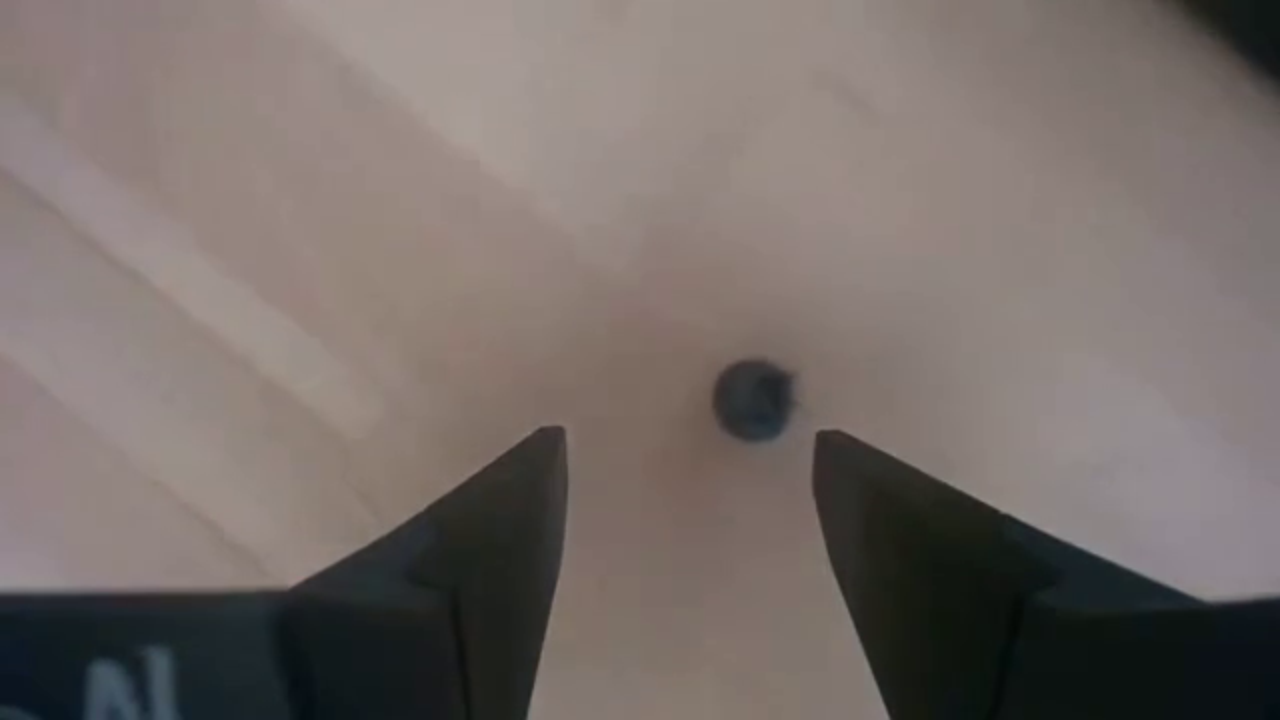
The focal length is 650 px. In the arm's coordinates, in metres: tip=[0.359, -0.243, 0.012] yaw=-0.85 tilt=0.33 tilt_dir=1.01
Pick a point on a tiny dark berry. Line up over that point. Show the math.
Tiny dark berry: at (755, 401)
Spot straight below the gripper: (699, 452)
Offset right in the picture ≈ 0.010 m
Offset up in the picture ≈ 0.010 m
Picture right, in the arm's axes = (cos(yaw), sin(yaw)) = (cos(-0.85), sin(-0.85)) = (0.660, -0.751)
Picture up, in the arm's axes = (-sin(yaw), cos(yaw)) = (0.751, 0.660)
Move = offset right × picture right + offset up × picture up = 0.010 × (0.660, -0.751) + 0.010 × (0.751, 0.660) = (0.014, -0.001) m
Target = tip + move = (0.359, -0.243) + (0.014, -0.001) = (0.373, -0.244) m
Distance to move = √(0.014² + (-0.001)²) = 0.014 m
Already lined up (within 0.02 m)? 0.014 < 0.02, so yes
